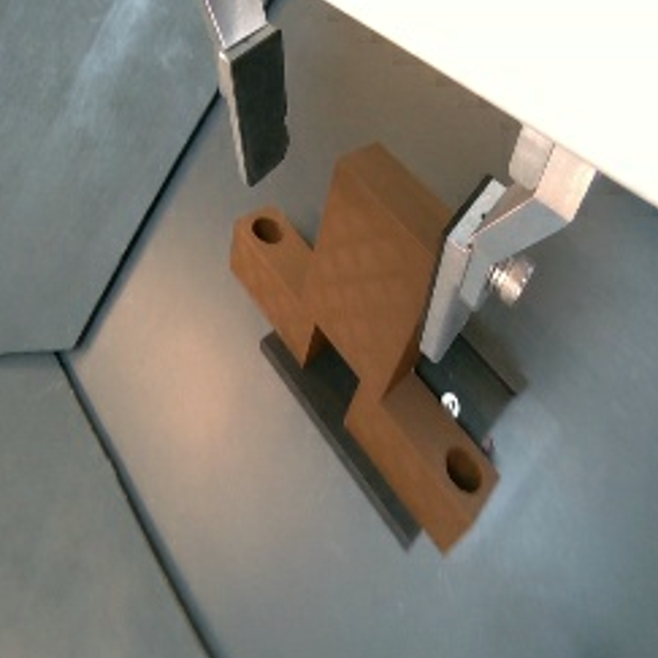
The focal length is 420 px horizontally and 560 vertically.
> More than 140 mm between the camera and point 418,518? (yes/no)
Yes
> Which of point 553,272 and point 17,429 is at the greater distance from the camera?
point 17,429
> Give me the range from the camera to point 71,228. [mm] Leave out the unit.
325
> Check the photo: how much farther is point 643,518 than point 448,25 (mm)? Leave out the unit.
143
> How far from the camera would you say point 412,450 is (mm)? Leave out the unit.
207
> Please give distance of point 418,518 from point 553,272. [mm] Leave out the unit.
126
